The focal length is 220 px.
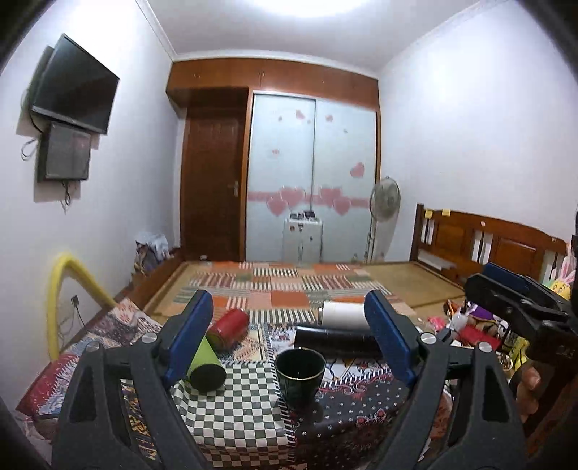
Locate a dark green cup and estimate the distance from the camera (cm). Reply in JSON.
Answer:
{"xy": [300, 372], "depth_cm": 31.2}

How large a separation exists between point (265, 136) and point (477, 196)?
6.736 ft

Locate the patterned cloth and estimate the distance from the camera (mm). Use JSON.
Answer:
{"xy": [238, 416], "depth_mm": 245}

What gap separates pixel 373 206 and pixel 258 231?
1.217 m

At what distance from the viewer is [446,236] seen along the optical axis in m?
1.381

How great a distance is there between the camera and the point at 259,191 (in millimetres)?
2318

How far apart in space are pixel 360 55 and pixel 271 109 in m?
1.241

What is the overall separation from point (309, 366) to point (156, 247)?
6.305ft

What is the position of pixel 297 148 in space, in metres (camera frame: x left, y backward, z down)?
(-0.086, -2.279, -0.914)

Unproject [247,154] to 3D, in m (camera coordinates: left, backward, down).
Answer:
(0.439, -2.208, -0.817)

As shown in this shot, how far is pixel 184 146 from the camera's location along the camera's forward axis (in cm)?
264.0

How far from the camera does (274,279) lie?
1.309 m

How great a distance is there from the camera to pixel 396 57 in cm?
165.0

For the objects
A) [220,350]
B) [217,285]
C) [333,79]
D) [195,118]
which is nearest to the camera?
[220,350]

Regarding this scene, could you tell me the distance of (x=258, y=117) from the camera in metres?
2.167

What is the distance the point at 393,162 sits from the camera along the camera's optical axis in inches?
83.62

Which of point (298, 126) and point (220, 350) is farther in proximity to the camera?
point (298, 126)

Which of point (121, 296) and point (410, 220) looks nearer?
point (121, 296)

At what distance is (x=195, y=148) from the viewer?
2.667 meters
